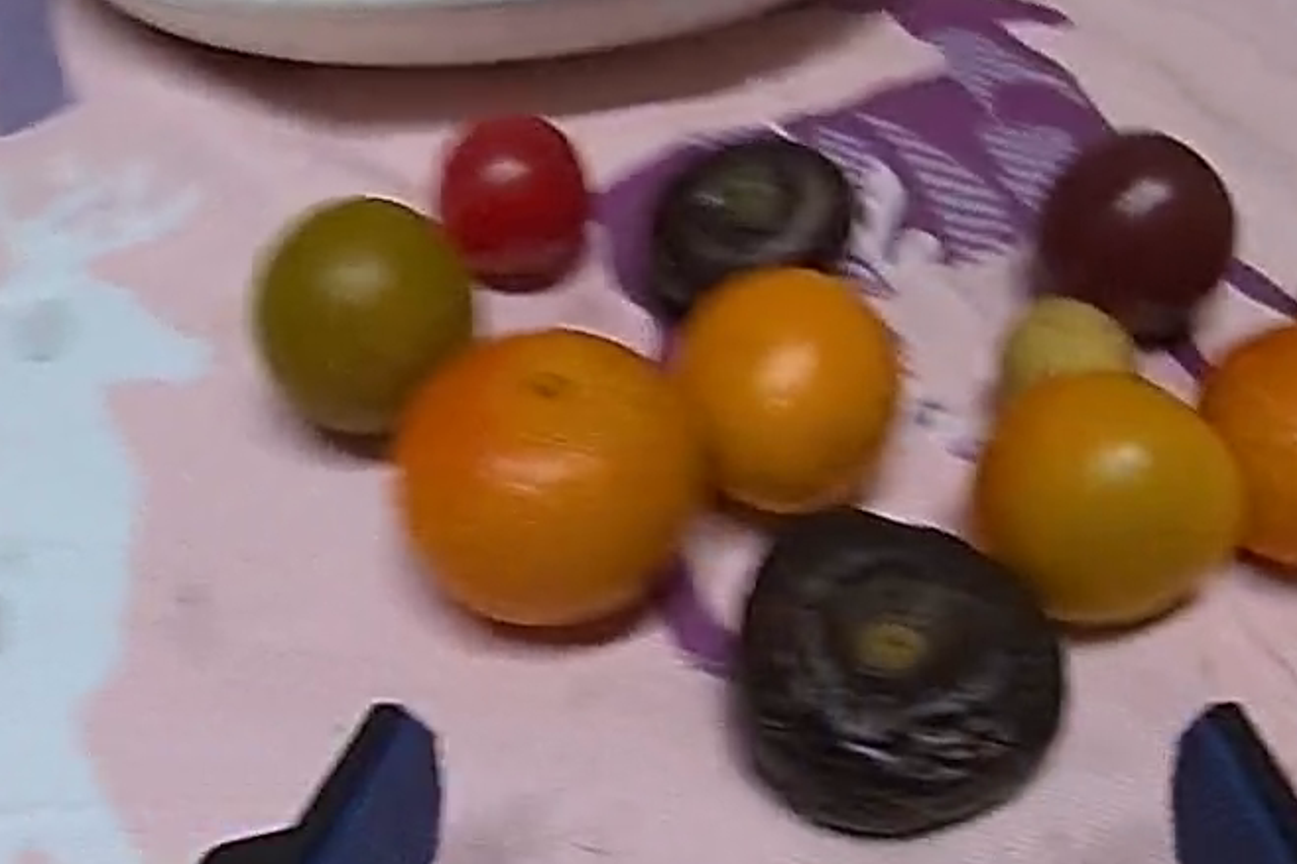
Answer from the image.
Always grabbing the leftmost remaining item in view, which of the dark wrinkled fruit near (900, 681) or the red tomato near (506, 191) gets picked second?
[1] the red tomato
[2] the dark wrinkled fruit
2
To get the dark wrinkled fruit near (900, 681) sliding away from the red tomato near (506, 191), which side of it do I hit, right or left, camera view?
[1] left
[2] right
1
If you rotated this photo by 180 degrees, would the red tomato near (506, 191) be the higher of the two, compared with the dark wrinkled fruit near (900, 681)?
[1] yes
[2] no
2
